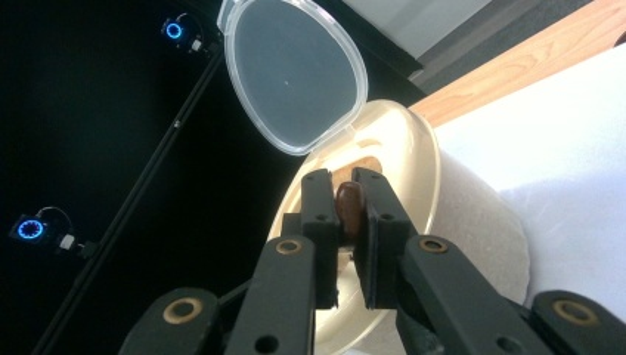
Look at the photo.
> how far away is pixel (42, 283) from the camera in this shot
Maybe 37.3 inches.
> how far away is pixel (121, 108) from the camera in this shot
Maybe 45.2 inches.
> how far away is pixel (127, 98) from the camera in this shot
Maybe 45.9 inches.
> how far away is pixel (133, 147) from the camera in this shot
Maybe 44.9 inches.
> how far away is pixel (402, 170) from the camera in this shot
Maybe 7.1 inches.
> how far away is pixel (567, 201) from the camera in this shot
Maybe 9.5 inches.
